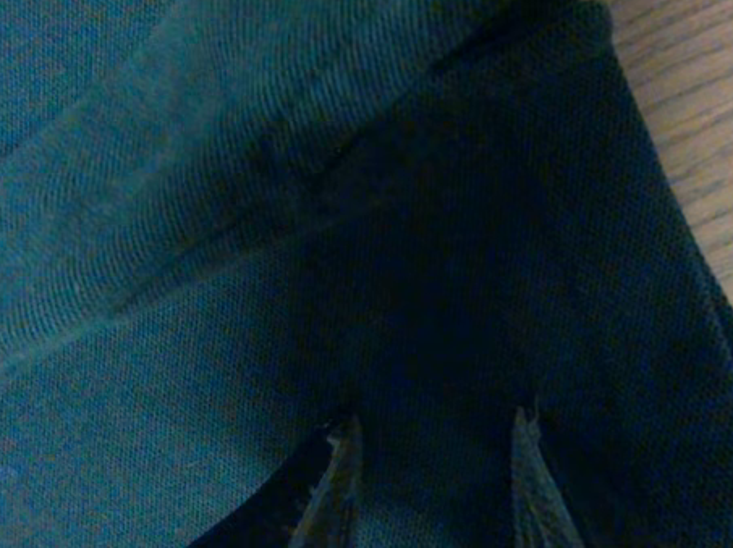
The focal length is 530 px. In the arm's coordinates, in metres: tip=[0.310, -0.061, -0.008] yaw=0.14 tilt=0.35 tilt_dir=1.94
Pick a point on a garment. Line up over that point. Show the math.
Garment: at (301, 202)
Spot straight below the gripper: (439, 438)
Error right in the picture ≈ -0.025 m
Error up in the picture ≈ 0.044 m
Picture right, in the arm's axes = (cos(yaw), sin(yaw)) = (cos(0.14), sin(0.14)) = (0.990, 0.140)
Picture up, in the arm's axes = (-sin(yaw), cos(yaw)) = (-0.140, 0.990)
Move = error right · picture right + error up · picture up = -0.025 · (0.990, 0.140) + 0.044 · (-0.140, 0.990) = (-0.031, 0.040) m
Target = tip + move = (0.310, -0.061) + (-0.031, 0.040) = (0.279, -0.021) m
Distance to move = √((-0.031)² + 0.040²) = 0.051 m
Lined up before moving (within 0.02 m)? 0.051 ≥ 0.02, so no
